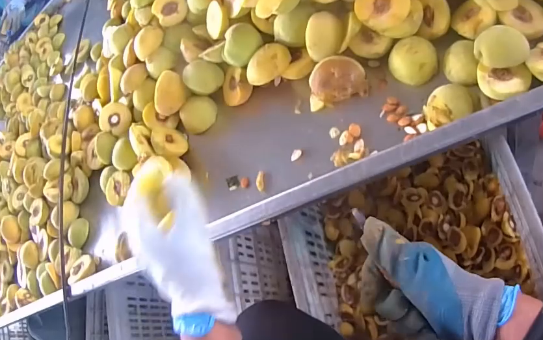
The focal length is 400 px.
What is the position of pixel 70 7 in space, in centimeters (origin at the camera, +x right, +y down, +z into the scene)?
(-74.6, -57.0, 122.1)

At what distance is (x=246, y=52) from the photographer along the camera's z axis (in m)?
0.532

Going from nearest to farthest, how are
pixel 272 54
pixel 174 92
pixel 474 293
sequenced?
pixel 474 293 < pixel 272 54 < pixel 174 92

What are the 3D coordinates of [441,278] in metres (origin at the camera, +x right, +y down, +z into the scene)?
(0.130, 0.084, 0.282)

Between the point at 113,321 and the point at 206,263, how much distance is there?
0.589 m

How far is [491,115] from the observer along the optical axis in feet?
1.076

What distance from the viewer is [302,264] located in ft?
1.960

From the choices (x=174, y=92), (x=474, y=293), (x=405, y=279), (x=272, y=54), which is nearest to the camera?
(x=474, y=293)

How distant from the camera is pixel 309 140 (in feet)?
1.626

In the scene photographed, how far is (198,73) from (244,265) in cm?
35.2

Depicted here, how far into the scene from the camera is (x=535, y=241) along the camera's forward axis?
1.384 ft

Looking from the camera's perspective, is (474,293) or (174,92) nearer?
(474,293)

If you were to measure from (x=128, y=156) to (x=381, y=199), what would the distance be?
448 millimetres

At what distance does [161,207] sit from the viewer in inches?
15.46

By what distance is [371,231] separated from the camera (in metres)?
0.327

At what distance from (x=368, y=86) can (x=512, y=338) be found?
334 millimetres

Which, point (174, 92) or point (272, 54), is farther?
point (174, 92)

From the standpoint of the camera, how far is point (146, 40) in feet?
2.017

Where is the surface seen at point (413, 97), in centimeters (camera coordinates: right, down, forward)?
(16.2, -8.6, 43.9)

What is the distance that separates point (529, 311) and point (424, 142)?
0.184m

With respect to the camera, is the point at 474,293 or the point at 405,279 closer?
the point at 474,293

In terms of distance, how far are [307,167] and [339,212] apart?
0.269 metres

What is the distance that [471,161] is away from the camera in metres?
0.622
